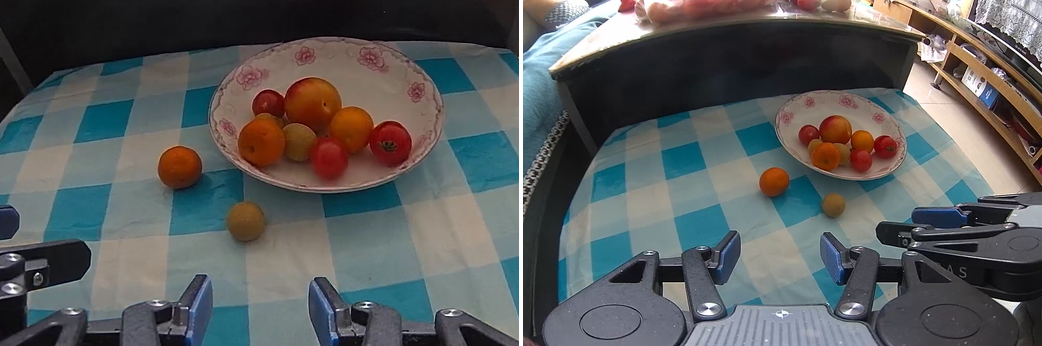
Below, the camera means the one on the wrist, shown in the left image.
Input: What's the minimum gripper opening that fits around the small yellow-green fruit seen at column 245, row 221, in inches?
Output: 1.0 inches wide.
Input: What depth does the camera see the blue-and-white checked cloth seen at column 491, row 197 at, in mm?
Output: Roughly 250 millimetres from the viewpoint.
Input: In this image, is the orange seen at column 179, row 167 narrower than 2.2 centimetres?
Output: No
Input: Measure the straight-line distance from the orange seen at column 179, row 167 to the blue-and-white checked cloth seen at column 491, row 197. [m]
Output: 0.231 metres or so.
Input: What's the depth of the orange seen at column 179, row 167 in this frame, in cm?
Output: Roughly 28.3 centimetres from the viewpoint.
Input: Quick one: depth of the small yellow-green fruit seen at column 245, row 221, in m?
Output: The small yellow-green fruit seen at column 245, row 221 sits about 0.254 metres away.
